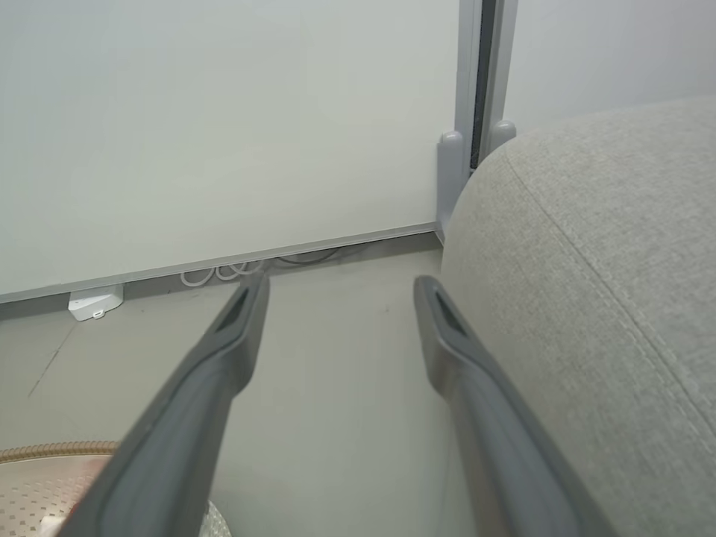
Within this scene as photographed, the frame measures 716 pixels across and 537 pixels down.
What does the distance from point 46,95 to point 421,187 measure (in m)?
0.549

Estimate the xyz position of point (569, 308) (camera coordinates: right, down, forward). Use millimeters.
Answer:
(106, 20, 185)

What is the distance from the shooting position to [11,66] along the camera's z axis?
0.417 metres

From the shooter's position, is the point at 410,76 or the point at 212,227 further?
the point at 212,227

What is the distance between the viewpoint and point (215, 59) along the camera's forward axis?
1.473ft

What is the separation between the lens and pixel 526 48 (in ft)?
1.615

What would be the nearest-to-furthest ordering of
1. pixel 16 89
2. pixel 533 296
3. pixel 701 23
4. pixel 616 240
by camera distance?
pixel 616 240 → pixel 533 296 → pixel 16 89 → pixel 701 23

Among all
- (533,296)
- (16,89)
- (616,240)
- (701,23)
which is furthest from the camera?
(701,23)

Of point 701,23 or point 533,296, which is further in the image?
point 701,23

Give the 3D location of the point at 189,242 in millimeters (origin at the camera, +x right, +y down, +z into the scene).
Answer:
(-296, -45, 625)

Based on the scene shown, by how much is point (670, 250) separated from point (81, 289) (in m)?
0.831

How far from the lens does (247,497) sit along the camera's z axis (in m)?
0.425

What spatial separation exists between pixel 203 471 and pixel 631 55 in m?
0.701

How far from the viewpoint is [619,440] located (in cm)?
14.5

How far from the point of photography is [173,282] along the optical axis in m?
0.741

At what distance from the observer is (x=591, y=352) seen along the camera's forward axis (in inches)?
6.60

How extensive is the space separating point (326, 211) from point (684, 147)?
476 millimetres

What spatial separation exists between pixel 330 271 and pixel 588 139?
1.701 feet

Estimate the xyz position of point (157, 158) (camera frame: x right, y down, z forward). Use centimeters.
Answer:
(-29.6, -16.3, 52.1)

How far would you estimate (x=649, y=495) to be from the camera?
0.425ft

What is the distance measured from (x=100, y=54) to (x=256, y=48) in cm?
19.4

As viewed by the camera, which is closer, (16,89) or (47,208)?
(16,89)

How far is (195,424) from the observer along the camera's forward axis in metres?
0.064
